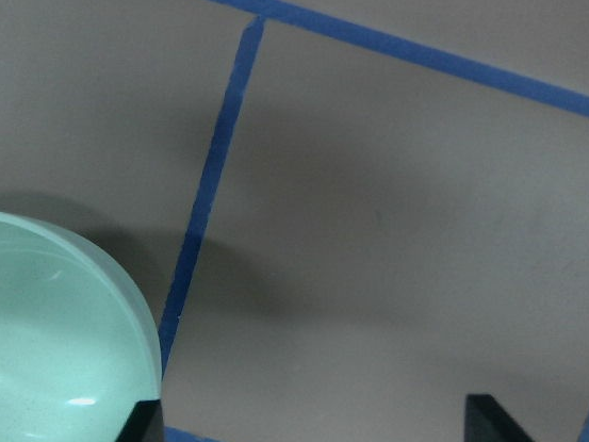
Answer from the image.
Sideways move to line up with the green bowl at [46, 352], please. (in cm)
left: 13.1cm

Moving forward 7.6cm along where it's aimed, does the hand stay short of the green bowl? Reply YES or NO.
YES

